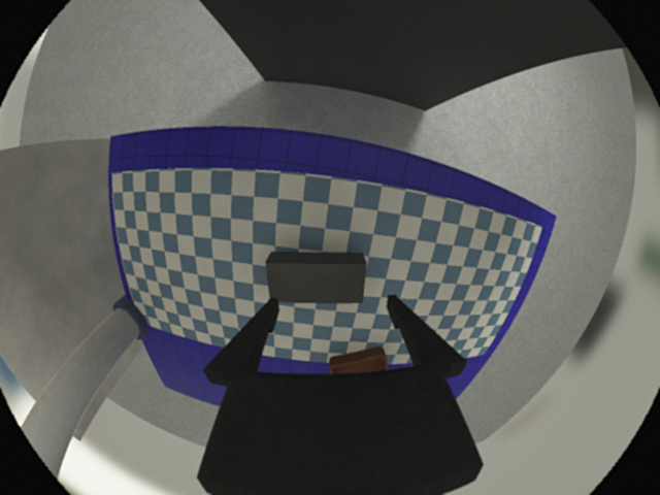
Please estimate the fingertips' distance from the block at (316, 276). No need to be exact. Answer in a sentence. Measured from the fingertips, the block at (316, 276) is 0.09 m away.
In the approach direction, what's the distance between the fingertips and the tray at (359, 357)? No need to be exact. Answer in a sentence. Measured along the approach axis, the fingertips are short of the tray at (359, 357) by 0.10 m.
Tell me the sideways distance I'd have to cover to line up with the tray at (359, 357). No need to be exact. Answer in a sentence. The horizontal offset in the image from the tool tip to the tray at (359, 357) is 0.04 m right.
